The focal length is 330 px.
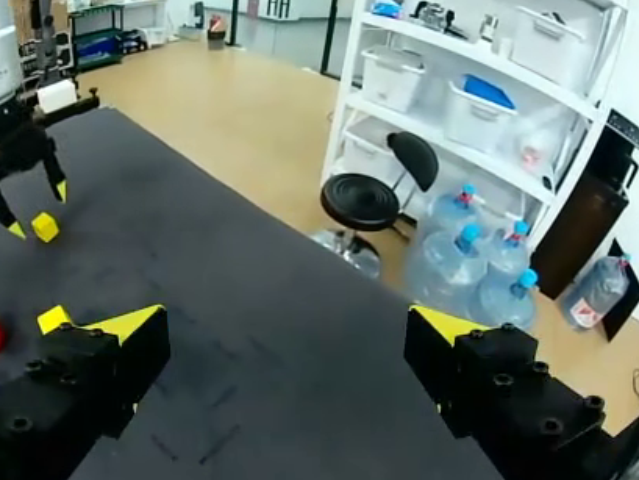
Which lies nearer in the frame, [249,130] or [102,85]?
[249,130]

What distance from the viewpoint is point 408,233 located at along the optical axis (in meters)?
1.740

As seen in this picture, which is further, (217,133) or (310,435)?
(217,133)

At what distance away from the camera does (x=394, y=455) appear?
0.293 m

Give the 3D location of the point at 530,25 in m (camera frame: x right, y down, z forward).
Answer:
(0.788, -0.729, 0.821)

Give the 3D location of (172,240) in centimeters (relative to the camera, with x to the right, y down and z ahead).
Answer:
(-21.2, 0.4, 44.6)

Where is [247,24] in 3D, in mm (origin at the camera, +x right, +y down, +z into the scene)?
(-875, -2666, 3404)

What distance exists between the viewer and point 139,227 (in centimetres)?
44.9

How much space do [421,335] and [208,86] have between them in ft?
10.180

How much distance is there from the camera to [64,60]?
8.119ft

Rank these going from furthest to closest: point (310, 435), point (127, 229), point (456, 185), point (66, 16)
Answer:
1. point (66, 16)
2. point (456, 185)
3. point (127, 229)
4. point (310, 435)

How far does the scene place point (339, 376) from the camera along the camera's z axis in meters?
0.356

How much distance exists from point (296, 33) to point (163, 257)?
11.866 feet

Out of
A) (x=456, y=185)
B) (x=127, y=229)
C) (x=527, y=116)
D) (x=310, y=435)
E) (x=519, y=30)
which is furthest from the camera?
(x=456, y=185)

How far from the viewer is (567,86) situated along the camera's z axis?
0.920 meters

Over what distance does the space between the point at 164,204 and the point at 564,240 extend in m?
1.670

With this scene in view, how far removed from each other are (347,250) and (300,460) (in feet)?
3.832

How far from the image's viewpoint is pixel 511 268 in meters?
1.104

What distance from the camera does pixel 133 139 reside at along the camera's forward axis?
23.74 inches

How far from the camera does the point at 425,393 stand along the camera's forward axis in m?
0.352

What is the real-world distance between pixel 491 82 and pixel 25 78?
372.4 centimetres

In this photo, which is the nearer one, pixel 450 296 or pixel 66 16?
pixel 450 296

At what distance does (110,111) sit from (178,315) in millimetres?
625
